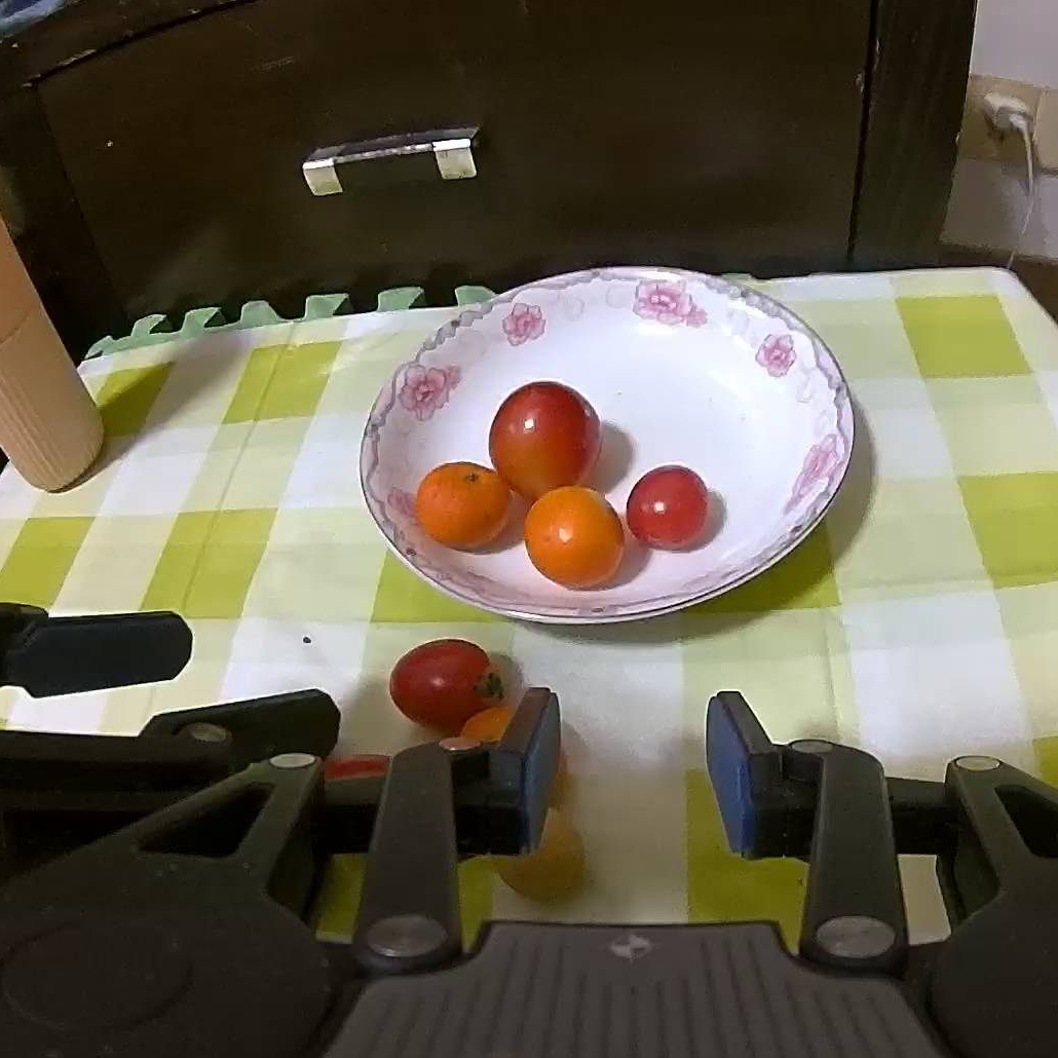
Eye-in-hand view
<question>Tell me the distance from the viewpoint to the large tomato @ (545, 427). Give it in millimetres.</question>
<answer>264</answer>
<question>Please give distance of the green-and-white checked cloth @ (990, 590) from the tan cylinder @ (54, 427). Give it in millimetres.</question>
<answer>426</answer>
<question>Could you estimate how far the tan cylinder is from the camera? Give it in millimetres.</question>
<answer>302</answer>
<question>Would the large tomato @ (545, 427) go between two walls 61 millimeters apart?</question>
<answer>yes</answer>
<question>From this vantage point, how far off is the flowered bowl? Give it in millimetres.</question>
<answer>323</answer>
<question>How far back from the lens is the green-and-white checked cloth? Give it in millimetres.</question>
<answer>253</answer>
